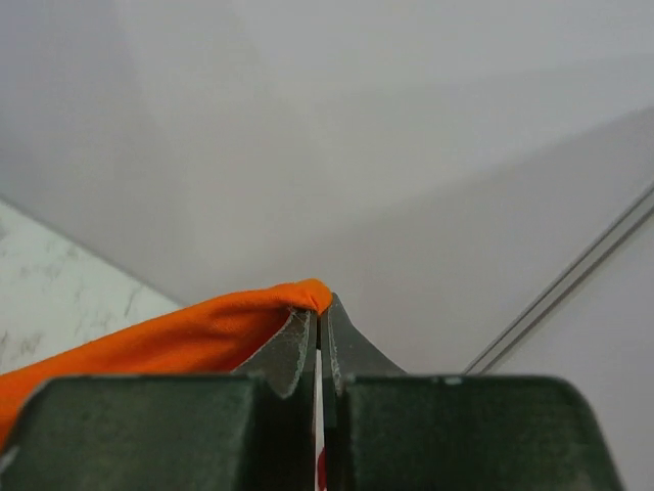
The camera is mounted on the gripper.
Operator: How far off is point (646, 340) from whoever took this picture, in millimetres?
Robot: Approximately 578 mm.
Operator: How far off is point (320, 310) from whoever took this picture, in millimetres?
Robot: Approximately 123 mm.
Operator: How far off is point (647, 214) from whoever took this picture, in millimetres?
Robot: Approximately 586 mm.
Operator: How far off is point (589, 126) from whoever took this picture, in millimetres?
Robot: Approximately 565 mm.
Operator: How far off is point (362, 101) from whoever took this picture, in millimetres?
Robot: Approximately 627 mm.
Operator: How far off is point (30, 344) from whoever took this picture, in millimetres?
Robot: Approximately 669 mm.
